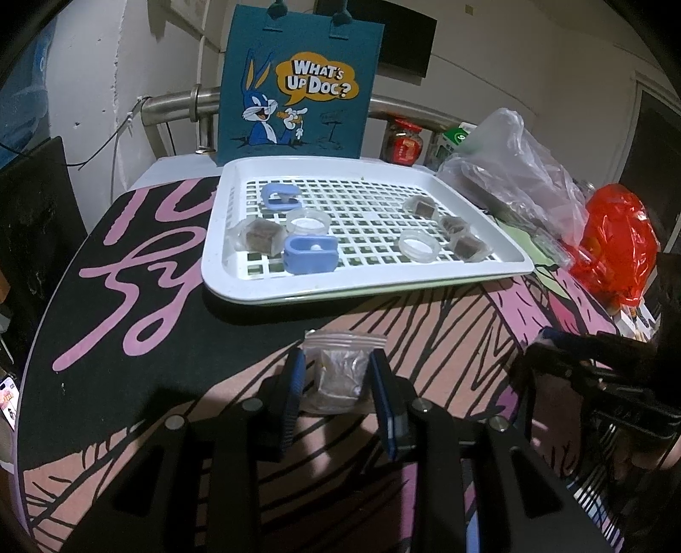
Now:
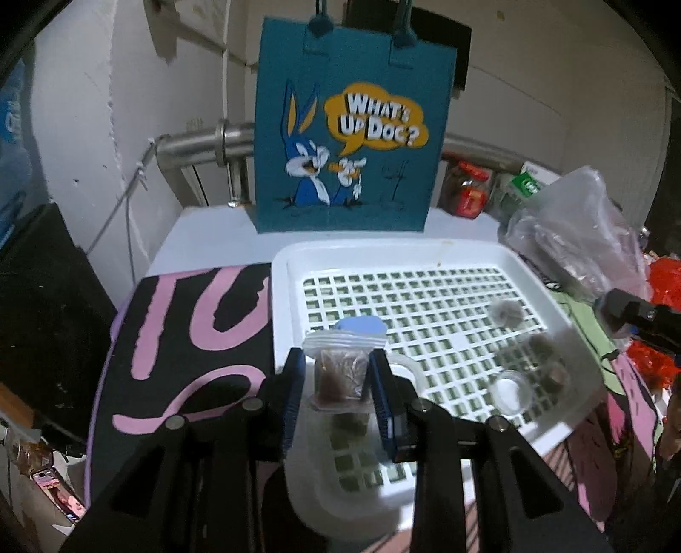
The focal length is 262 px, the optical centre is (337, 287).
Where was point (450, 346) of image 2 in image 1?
[361, 216]
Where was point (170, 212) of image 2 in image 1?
[146, 159]
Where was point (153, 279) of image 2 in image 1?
[130, 192]
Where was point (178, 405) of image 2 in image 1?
[135, 253]
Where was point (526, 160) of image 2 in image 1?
[463, 122]
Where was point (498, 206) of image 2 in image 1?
[435, 158]
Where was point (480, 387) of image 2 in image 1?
[387, 241]
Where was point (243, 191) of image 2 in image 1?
[209, 143]
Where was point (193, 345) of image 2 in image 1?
[156, 220]
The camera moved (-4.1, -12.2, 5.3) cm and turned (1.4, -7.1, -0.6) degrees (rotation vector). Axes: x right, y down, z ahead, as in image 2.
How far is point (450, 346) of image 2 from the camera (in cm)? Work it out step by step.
Same point in image 1: (361, 216)
Lens distortion: too large to triangulate
Estimated depth ≈ 21.6 cm
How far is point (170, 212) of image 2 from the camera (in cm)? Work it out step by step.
Same point in image 1: (146, 159)
Lens distortion: too large to triangulate
Estimated depth ≈ 38.3 cm
